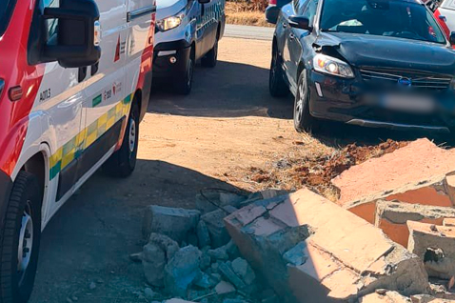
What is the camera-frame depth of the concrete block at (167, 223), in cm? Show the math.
Edges: (144, 216), (198, 223)
True span across the line of sight: about 36.3 cm
Span in the image = sqrt((198 - 144)^2 + (223 - 216)^2) = 54 px
Focal length: about 830 px
Depth = focal length * true span / span in the image = 830 * 36.3 / 54 = 557.9 cm
